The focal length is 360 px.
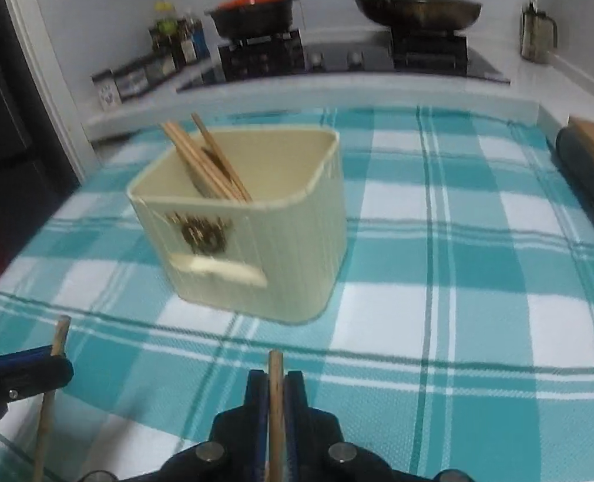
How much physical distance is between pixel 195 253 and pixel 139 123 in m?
0.61

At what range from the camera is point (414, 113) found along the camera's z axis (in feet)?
1.99

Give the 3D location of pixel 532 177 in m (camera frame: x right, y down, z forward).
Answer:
(0.335, -0.100, 0.431)

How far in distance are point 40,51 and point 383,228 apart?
0.83 meters

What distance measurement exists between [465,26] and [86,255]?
0.89 metres

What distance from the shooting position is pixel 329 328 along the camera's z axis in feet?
0.97

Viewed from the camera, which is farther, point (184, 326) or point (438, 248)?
point (438, 248)

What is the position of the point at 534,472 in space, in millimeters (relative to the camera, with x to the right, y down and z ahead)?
(170, 151, 170)

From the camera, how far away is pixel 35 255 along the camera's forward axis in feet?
1.48

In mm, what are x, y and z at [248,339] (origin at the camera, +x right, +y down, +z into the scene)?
(-41, 83, 296)

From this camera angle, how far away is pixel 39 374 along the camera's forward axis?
0.445ft

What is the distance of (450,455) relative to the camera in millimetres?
196

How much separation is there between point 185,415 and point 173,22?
1.17 meters

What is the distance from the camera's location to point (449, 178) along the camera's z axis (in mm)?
443

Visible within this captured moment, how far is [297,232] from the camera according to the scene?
243mm

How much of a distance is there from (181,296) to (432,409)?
0.25 meters

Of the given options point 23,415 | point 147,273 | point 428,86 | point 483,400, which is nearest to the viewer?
point 483,400

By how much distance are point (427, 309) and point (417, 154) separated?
28.4 cm

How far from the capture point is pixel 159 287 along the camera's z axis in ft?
1.17

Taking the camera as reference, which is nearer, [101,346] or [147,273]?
[101,346]

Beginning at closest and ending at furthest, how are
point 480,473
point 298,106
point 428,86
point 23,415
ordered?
point 480,473
point 23,415
point 428,86
point 298,106

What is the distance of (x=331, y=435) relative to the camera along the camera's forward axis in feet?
0.28
